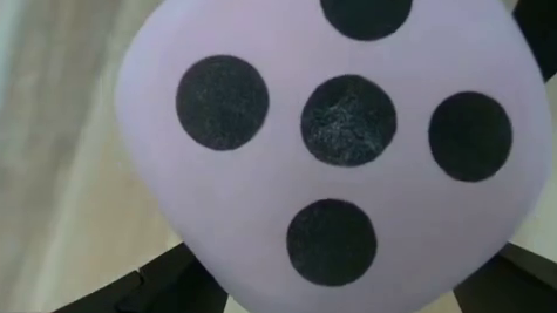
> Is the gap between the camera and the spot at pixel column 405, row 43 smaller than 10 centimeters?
yes
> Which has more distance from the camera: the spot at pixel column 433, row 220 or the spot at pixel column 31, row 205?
My answer is the spot at pixel column 31, row 205.
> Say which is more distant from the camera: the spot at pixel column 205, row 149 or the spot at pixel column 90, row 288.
Probably the spot at pixel column 90, row 288.
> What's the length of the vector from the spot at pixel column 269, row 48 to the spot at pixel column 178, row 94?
Around 1.8 centimeters.
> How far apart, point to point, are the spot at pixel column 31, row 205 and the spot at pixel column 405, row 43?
Somewhere around 15.3 centimeters.
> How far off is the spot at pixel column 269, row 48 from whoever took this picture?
I'd say 6.8 centimeters.
